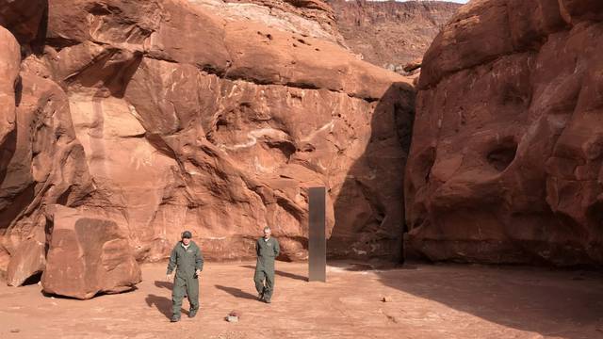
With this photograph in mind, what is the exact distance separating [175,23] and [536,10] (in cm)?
949

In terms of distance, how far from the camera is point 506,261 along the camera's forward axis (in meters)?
14.1

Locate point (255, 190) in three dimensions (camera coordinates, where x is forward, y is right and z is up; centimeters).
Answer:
(1534, -134, -62)

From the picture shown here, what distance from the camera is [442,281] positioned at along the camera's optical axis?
11.8 meters

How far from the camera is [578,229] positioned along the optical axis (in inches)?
436

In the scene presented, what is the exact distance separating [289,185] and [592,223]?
818cm

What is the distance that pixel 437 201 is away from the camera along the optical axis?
15180mm

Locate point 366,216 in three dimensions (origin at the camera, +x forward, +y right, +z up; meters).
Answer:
(17.66, 2.21, -1.58)

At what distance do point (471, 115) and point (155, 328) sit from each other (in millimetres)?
11150

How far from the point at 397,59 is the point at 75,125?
128 feet

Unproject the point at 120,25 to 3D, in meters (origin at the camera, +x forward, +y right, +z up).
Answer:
(13.68, -4.75, 3.76)

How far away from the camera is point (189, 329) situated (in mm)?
7285

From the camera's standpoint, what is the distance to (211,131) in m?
15.7

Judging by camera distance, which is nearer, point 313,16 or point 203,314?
point 203,314

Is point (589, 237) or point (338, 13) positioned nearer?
point (589, 237)

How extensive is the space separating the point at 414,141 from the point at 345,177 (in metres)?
2.59

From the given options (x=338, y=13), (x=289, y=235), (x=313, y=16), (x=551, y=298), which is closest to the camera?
(x=551, y=298)

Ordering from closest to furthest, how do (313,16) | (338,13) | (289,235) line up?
1. (289,235)
2. (313,16)
3. (338,13)

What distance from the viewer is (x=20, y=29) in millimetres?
11742

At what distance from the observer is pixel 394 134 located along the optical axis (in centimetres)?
1881

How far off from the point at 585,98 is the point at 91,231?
30.5 feet

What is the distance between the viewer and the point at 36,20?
11.9 meters

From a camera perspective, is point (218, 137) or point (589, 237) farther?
point (218, 137)
